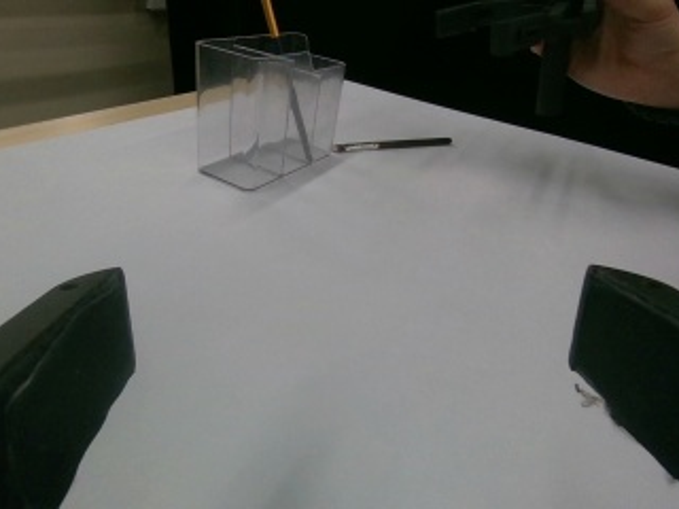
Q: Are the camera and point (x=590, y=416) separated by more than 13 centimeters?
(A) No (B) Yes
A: B
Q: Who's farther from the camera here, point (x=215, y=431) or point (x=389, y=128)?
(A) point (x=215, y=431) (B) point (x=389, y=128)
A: B
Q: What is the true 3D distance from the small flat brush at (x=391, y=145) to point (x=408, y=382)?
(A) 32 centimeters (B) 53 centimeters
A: A
